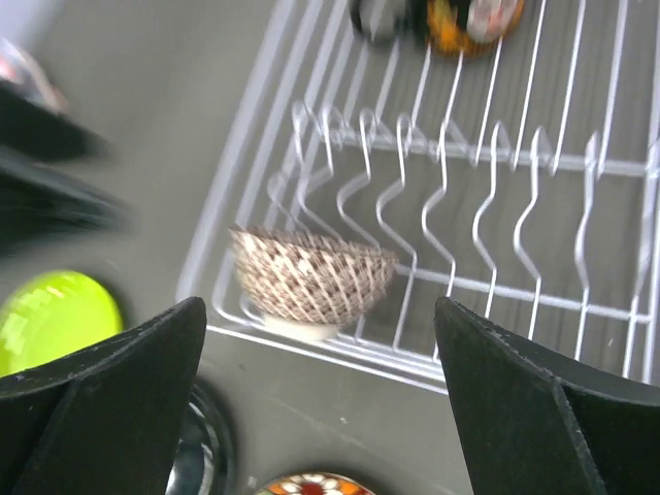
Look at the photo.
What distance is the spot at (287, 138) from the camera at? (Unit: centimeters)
40.3
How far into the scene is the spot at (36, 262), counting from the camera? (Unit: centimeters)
43.5
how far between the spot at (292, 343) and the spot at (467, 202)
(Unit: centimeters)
19.0
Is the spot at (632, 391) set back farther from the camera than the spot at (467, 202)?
no
